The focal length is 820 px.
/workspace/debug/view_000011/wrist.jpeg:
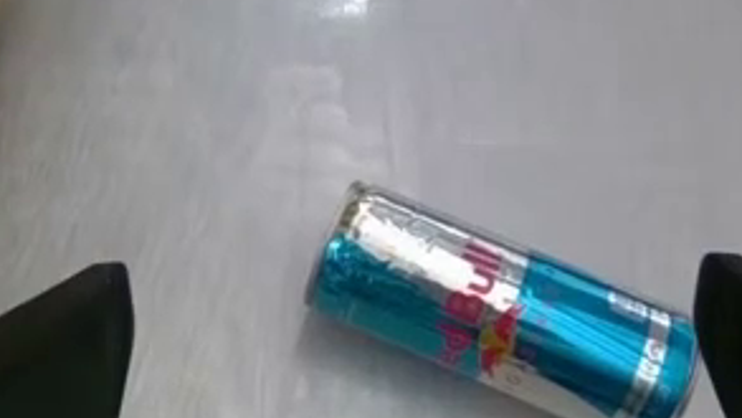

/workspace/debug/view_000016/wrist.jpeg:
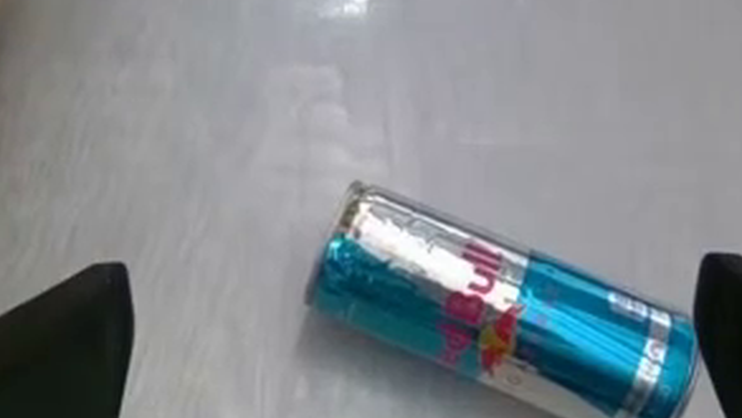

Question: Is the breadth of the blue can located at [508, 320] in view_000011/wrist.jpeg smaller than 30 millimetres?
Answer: no

